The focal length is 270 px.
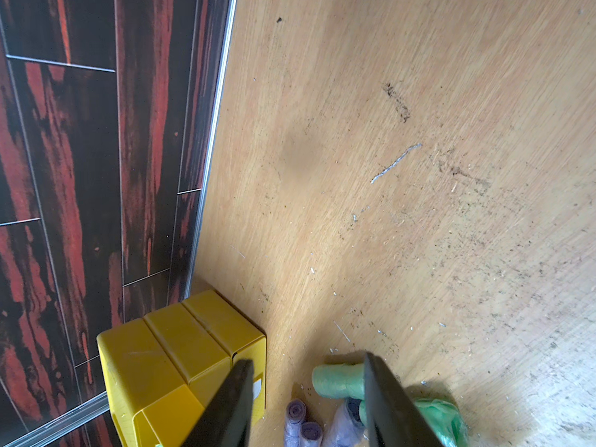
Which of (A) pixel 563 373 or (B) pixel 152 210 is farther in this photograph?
(B) pixel 152 210

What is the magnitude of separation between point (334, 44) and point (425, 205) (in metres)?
0.198

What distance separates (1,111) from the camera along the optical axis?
342 millimetres

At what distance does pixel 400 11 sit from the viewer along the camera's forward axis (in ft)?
0.826

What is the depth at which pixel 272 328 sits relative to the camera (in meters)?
0.502

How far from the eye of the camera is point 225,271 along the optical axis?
1.934 ft

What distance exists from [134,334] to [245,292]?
0.203 metres

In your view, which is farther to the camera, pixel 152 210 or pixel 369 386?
pixel 152 210

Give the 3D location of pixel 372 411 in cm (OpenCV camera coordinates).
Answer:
(2.1, 4.9, 7.7)

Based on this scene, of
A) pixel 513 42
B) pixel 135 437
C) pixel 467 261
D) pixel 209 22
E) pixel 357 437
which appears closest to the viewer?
pixel 513 42

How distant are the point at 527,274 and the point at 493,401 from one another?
4.86 inches

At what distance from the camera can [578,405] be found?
213mm

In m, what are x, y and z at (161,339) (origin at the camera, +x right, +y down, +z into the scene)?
(-0.239, 0.190, 0.484)

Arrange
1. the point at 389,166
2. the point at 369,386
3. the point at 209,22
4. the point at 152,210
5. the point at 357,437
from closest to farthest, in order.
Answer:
the point at 369,386 → the point at 389,166 → the point at 357,437 → the point at 209,22 → the point at 152,210

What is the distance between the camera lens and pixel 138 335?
0.489 meters

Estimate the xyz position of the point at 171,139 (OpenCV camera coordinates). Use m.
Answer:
(-0.239, -0.149, 0.517)

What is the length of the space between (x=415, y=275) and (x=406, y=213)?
6.2cm

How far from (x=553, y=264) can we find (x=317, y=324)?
0.288 meters

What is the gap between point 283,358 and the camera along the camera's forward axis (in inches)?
19.49

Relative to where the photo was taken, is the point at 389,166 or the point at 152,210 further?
the point at 152,210

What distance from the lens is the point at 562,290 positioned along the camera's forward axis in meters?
0.207

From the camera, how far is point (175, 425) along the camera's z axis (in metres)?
0.353

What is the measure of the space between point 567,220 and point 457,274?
0.296 feet
